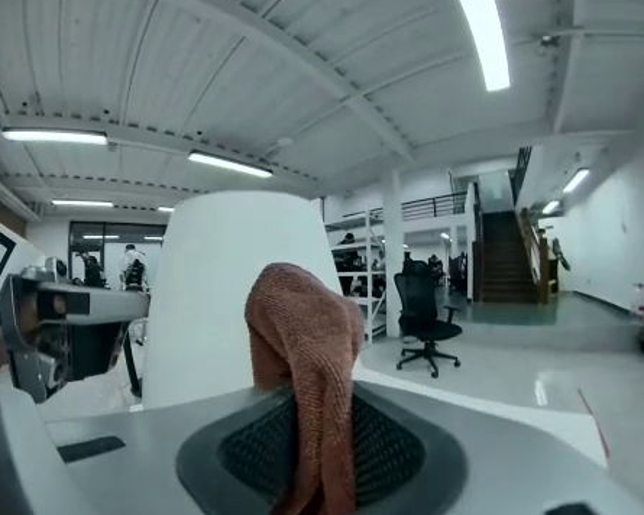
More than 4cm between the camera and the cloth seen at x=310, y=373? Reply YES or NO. YES
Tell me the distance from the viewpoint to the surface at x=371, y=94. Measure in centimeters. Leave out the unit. 202.8
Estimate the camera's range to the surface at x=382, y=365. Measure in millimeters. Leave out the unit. 2192
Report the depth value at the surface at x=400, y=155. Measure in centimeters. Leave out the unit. 318.6
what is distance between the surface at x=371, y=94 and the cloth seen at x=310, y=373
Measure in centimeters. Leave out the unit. 269.5
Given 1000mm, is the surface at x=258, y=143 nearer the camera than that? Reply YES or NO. NO
